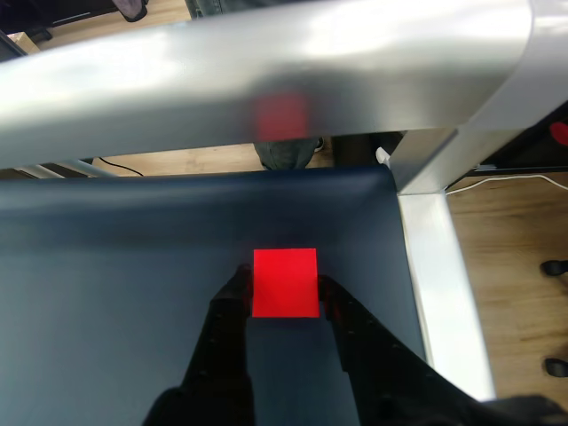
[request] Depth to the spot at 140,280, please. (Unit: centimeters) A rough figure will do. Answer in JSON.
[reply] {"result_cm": 18}
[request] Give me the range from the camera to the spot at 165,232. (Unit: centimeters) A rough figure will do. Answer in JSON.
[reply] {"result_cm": 19}
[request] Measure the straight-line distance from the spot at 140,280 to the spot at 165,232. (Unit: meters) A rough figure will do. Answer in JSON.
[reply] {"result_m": 0.04}
